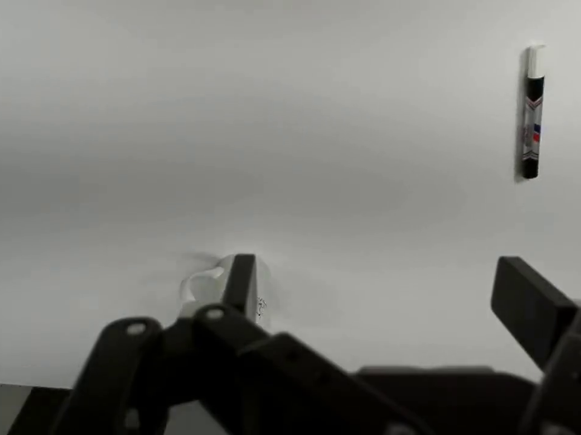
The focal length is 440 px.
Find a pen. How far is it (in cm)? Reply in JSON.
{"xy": [535, 73], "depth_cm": 42.8}
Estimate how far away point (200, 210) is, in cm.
53.4
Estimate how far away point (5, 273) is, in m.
0.593
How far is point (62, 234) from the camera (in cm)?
55.4
